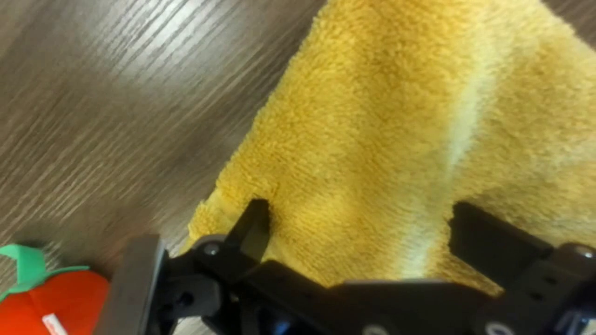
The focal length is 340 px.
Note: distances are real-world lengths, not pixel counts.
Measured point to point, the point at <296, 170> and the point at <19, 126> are 13.0 cm apart.
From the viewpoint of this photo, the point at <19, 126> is 15.8 cm away.
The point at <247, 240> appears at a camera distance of 11.7 cm.
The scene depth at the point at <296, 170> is 14.3 cm.
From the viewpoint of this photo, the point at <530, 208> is 13.1 cm away.
